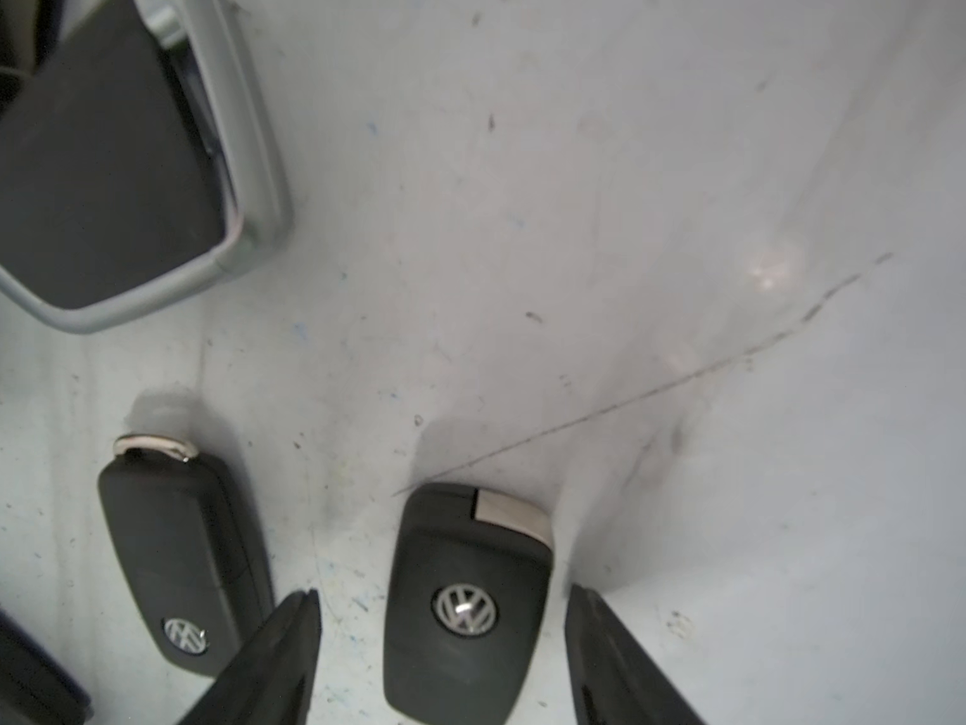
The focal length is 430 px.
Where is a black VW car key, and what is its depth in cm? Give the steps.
Pixel: (183, 528)
Edge pixels: (124, 574), (255, 522)
Span in pixels = sqrt((255 - 124)^2 + (574 - 522)^2) = 141 px
Real span: about 3.5 cm
Depth = focal length * real span / span in pixels = 430 * 3.5 / 141 = 10.7 cm
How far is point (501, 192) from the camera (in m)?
0.073
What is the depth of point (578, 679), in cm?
9.4
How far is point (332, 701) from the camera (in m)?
0.137
